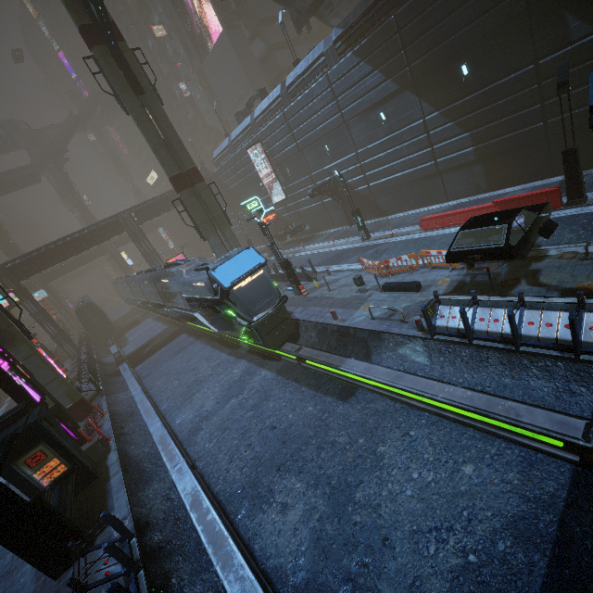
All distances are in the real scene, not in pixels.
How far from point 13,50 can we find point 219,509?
8532cm

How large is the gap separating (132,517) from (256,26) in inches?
2110

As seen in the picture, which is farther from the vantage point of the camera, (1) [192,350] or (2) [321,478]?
(1) [192,350]

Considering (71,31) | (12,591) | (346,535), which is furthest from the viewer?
(71,31)

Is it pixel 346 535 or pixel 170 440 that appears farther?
pixel 170 440

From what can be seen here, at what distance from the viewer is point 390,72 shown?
19.5 m

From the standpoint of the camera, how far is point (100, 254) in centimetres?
6044

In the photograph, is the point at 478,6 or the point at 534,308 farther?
the point at 478,6

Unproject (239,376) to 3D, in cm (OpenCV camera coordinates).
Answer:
(-307, 431, 1596)

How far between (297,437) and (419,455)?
413 centimetres

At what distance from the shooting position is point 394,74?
19469 millimetres

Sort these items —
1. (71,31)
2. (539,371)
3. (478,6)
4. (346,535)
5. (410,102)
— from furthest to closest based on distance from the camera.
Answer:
(71,31) → (410,102) → (478,6) → (539,371) → (346,535)

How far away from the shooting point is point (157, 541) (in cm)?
866

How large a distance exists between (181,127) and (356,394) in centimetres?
6976

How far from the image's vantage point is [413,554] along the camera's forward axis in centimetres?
623

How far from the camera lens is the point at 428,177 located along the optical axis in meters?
21.8

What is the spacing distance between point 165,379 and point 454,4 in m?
27.6

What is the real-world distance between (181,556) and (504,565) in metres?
7.90

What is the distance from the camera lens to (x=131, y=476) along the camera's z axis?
1151 centimetres

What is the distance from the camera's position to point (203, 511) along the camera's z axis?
864 cm

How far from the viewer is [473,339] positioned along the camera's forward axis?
354 inches

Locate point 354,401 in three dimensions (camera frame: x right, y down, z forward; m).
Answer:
(2.08, 3.78, 10.66)

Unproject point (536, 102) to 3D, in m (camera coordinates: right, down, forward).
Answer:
(12.66, -10.22, 15.62)
